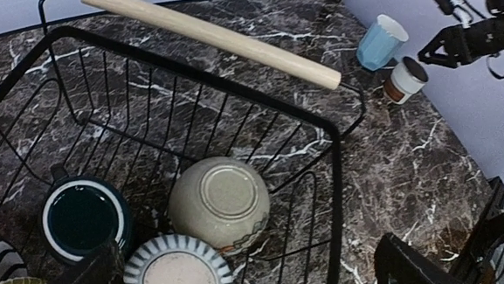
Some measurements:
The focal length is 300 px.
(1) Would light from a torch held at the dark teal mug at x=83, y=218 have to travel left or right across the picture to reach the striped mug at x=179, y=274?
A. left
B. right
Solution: B
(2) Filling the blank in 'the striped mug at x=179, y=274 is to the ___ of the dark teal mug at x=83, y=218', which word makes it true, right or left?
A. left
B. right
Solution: B
